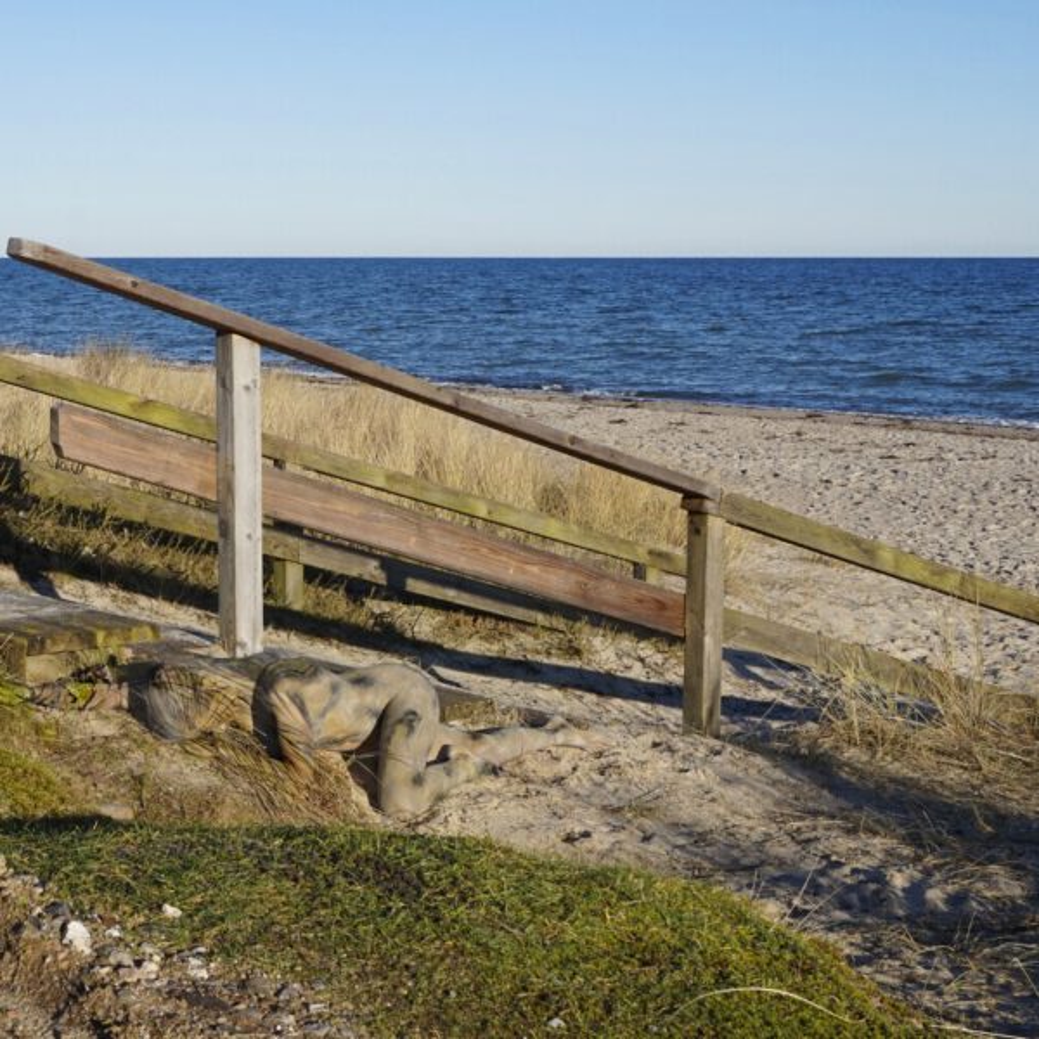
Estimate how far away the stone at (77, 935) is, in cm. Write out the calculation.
Endpoints: (77, 919), (77, 953)
Physical size ~ 7.0 cm
Size in the image = 953 - 919 = 34 px
Focal length ~ 1610 px
Depth = focal length * physical size / size in the image = 1610 * 7.0 / 34 = 331.5 cm
